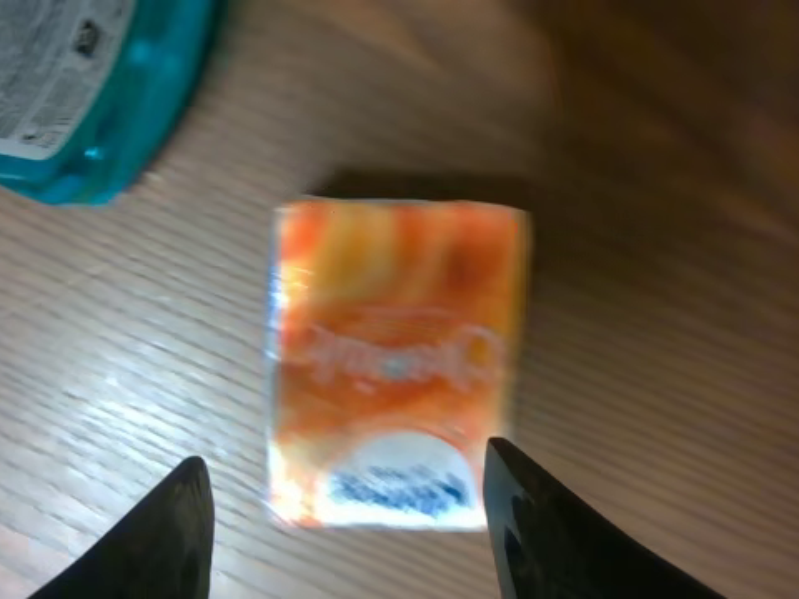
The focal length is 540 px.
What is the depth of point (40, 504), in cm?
14.9
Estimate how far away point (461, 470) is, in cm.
11.6
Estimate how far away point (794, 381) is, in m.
0.143
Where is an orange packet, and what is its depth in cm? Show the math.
Location: (398, 282)
Edge pixels: (393, 525), (401, 201)
Span in the image = sqrt((401 - 393)^2 + (525 - 201)^2) = 324 px
True span: about 7.0 cm
Distance = focal length * true span / span in the image = 540 * 7.0 / 324 = 11.7 cm
